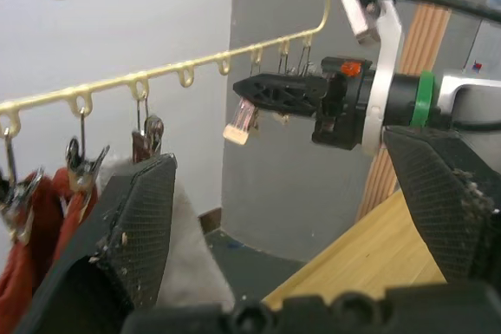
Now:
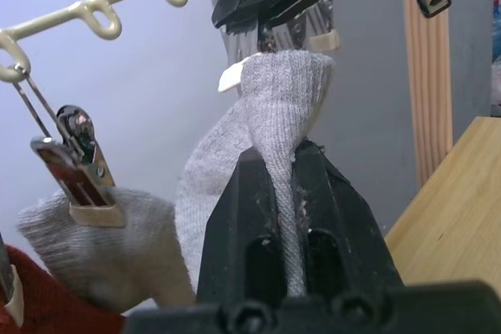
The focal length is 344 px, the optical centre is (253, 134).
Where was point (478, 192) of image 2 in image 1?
[401, 231]
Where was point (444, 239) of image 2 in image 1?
[369, 258]
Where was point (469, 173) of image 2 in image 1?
[399, 215]
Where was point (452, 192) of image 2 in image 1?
[384, 226]
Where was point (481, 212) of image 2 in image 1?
[399, 246]
